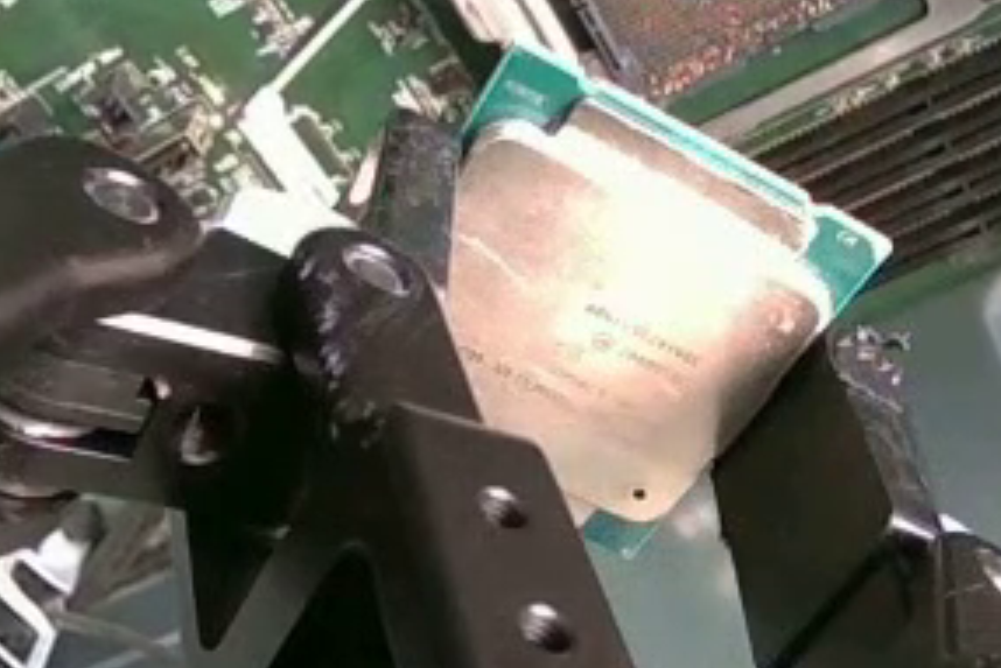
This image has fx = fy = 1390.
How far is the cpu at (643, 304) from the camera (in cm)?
14.9
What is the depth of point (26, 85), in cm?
26.3
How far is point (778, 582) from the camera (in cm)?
13.5
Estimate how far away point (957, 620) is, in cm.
11.1
